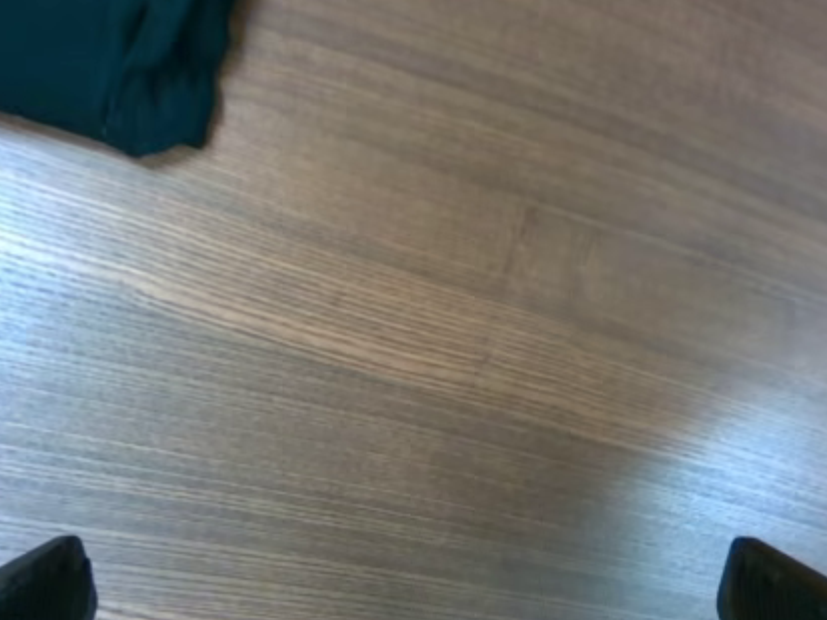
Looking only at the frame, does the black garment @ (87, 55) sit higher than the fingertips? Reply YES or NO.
YES.
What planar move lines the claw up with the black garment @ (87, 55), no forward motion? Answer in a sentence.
Correction is 11.9 centimetres to the left and 6.2 centimetres up.
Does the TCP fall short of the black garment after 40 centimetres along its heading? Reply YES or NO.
NO
